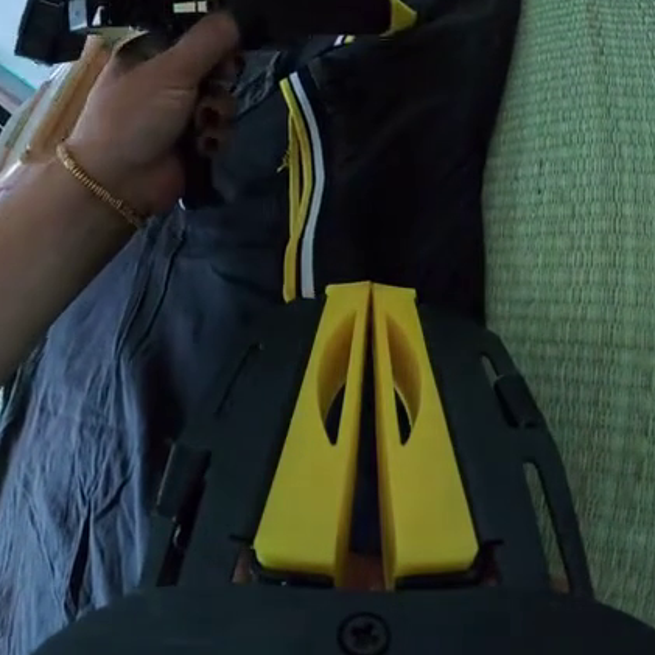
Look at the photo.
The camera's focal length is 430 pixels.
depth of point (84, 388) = 37.0 centimetres
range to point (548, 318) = 16.9 centimetres
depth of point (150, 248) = 37.8 centimetres
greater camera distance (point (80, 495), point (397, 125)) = point (80, 495)
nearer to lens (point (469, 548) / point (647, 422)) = point (469, 548)
